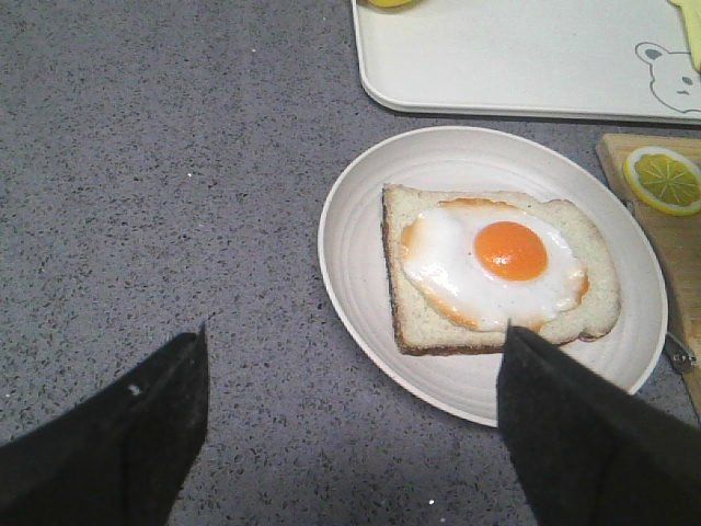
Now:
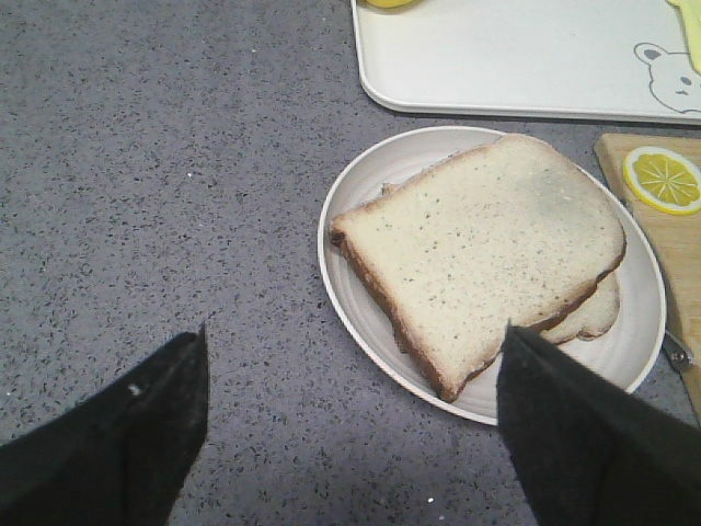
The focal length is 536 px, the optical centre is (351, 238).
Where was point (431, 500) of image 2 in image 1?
[431, 502]
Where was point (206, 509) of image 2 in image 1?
[206, 511]
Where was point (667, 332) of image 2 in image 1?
[669, 333]
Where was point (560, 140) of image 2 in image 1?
[561, 140]
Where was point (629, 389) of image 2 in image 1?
[631, 390]
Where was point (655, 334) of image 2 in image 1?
[656, 335]
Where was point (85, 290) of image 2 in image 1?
[85, 291]
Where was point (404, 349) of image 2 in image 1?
[405, 350]
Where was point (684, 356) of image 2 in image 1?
[685, 357]
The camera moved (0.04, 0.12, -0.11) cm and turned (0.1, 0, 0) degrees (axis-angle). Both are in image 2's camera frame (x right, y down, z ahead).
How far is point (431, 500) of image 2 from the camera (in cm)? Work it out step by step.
Same point in image 1: (431, 502)
Lens distortion: small
Without the rotation = (431, 502) rotated by (-0.1, 0, 0) degrees = (431, 503)
Shift in y = 503 - 500 = 3 px, too small to triangulate
Depth ≈ 25.2 cm
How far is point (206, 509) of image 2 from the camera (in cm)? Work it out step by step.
Same point in image 1: (206, 511)
Lens distortion: small
Without the rotation = (206, 511) rotated by (-0.1, 0, 0) degrees = (206, 512)
Shift in y = 512 - 509 = 3 px, too small to triangulate
Depth ≈ 23.9 cm
